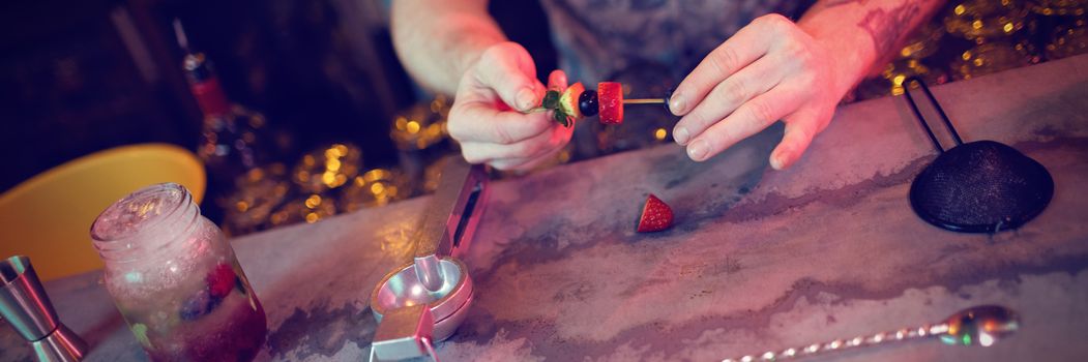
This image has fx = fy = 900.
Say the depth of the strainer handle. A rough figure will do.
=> about 682 mm
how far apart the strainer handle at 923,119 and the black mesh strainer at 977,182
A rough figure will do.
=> about 111 mm
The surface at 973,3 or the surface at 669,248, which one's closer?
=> the surface at 669,248
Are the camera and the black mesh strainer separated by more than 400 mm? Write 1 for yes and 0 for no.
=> 1
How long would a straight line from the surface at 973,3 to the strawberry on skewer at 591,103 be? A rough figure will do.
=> about 449 mm
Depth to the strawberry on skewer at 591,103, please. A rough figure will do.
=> about 643 mm
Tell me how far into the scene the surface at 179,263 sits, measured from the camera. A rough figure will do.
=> about 590 mm
